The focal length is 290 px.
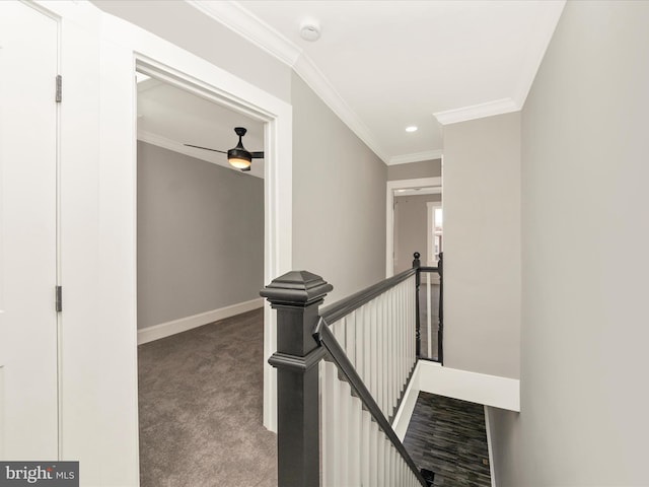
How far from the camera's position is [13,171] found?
0.92 metres

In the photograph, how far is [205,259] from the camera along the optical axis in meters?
4.15

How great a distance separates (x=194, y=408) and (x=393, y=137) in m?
3.40

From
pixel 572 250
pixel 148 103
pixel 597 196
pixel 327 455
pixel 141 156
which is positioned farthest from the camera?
pixel 141 156

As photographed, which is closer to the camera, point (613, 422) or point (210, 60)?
point (613, 422)

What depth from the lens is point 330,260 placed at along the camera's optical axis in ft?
8.51

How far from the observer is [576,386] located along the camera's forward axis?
4.26 feet

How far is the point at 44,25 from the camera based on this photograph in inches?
38.2

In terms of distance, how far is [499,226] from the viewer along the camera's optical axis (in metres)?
2.72

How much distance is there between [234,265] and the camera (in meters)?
4.66

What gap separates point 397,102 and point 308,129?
1.04 meters

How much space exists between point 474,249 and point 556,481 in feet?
5.90

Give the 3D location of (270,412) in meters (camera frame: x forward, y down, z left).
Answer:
(1.75, 1.03, 0.33)

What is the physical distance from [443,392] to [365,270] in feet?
4.99

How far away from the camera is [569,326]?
1394 mm

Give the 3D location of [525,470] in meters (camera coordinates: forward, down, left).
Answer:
(2.16, 1.70, -1.51)

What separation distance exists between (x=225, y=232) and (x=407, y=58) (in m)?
3.44

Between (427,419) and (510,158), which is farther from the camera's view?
(427,419)

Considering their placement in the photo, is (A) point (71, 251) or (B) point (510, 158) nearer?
(A) point (71, 251)

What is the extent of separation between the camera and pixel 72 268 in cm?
103

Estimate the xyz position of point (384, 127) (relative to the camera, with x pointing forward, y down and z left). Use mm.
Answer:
(3264, -1316, -684)

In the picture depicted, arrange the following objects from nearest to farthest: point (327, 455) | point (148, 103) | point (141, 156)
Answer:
point (327, 455)
point (148, 103)
point (141, 156)

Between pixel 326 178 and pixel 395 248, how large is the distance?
6.51 m
